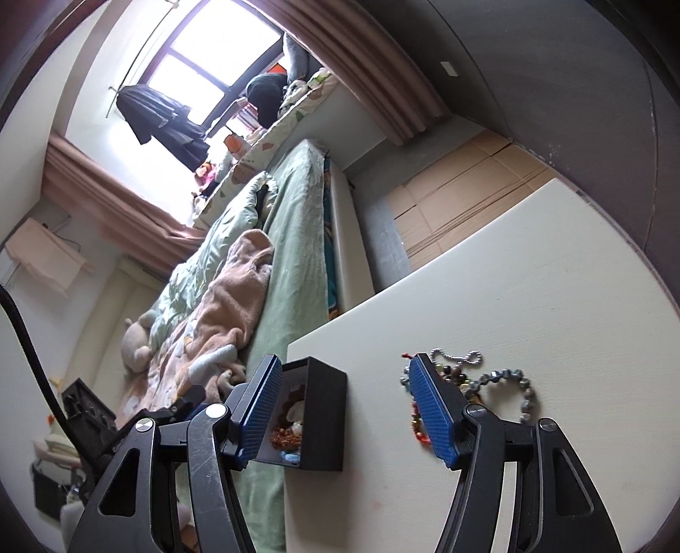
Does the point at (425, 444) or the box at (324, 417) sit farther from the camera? Of the point at (425, 444) and the box at (324, 417), the one sitting further away is the box at (324, 417).
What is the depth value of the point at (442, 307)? Looking through the camera, the point at (442, 307) is about 252 mm away.
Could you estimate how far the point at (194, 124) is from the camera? The camera's distance to the point at (194, 124) comes out to 1697 mm.
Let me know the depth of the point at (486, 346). The point at (486, 346) lies at roughly 199 mm from the camera.
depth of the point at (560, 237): From the look of it, the point at (560, 237) is 181 mm from the camera.
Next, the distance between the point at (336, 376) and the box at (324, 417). Going straight from the point at (336, 376) to the box at (324, 417) covers 51 mm.
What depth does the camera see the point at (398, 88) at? The z-distance from the camera to the point at (398, 88) is 1107 mm.
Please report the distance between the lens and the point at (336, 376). The camera depth at the point at (336, 376) is 278 mm.
